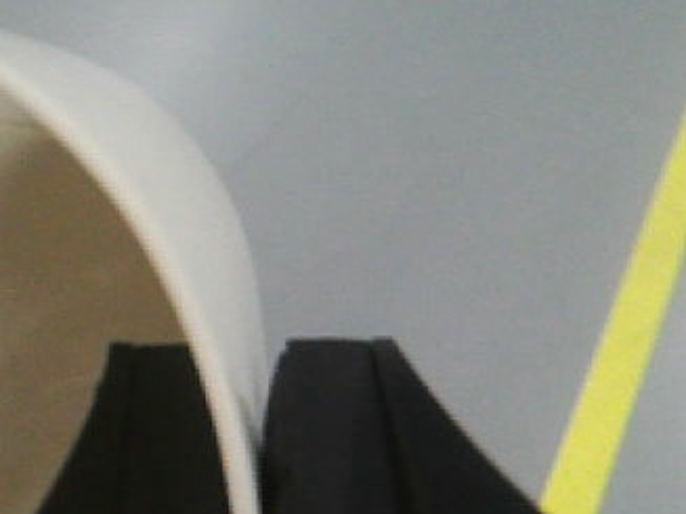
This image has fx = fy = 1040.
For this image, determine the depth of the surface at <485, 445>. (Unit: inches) 49.8 inches
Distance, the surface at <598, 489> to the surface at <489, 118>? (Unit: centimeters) 48.8 centimeters
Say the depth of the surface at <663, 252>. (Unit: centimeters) 139.0 centimeters
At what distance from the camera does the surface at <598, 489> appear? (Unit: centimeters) 126.2 centimeters
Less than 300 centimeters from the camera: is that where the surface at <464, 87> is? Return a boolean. True
